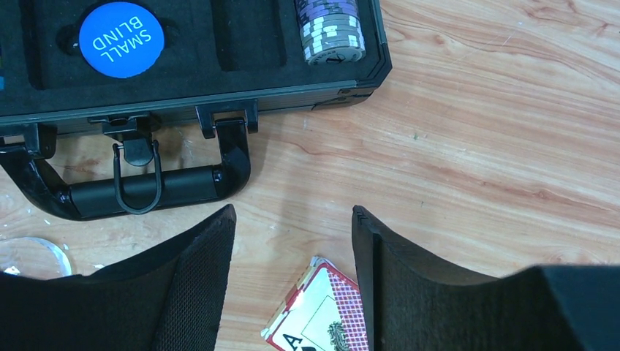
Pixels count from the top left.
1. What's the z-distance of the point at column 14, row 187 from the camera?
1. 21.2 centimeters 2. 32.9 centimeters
1
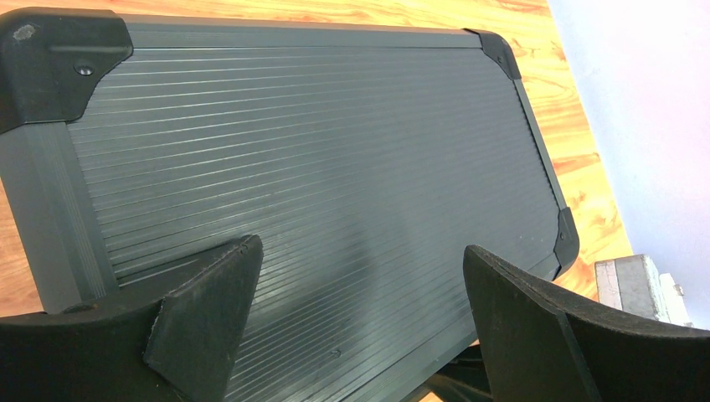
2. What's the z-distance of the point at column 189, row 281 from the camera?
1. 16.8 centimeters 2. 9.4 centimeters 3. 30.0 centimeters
2
